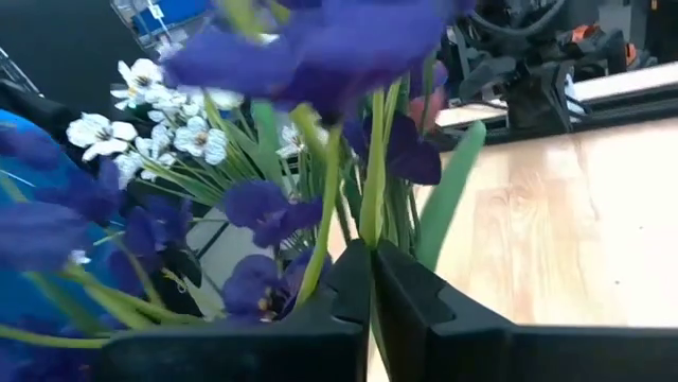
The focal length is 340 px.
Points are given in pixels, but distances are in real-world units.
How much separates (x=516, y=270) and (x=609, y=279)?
8.8 cm

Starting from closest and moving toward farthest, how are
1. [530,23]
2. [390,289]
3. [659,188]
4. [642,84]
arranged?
[390,289], [530,23], [659,188], [642,84]

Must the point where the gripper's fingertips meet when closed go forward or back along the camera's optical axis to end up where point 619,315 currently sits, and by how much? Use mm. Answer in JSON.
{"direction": "forward", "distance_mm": 210}

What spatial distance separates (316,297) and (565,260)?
418 mm

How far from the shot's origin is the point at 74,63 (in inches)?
71.57

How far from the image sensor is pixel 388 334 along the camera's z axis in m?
0.084

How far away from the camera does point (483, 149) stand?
25.16 inches

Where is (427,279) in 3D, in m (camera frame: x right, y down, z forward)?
(0.019, 0.019, 0.076)

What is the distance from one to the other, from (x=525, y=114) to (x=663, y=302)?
339 mm

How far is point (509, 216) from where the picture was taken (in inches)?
18.69

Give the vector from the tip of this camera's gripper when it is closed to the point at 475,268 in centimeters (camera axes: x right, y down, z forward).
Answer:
(15.8, 7.6, 31.6)

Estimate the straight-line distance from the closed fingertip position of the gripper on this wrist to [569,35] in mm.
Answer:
401

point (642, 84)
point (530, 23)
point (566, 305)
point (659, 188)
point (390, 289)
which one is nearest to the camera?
point (390, 289)

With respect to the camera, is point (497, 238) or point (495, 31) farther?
point (497, 238)

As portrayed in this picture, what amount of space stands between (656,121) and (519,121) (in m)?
0.190

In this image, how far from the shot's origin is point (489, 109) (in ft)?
2.354

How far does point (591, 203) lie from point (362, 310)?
0.496 meters

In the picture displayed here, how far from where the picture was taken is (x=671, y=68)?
625 millimetres

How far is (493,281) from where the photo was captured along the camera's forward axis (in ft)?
1.312

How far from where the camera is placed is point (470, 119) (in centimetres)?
71.7

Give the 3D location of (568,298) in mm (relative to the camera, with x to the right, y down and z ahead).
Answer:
(237, 110, 351)

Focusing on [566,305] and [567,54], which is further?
[567,54]

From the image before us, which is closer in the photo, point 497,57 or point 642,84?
point 497,57

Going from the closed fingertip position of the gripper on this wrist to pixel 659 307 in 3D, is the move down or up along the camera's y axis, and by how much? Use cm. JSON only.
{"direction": "down", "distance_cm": 8.7}

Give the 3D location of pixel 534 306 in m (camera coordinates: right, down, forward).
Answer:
(0.205, 0.120, 0.358)

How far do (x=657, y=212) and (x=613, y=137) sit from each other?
0.607ft

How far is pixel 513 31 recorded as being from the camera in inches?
15.12
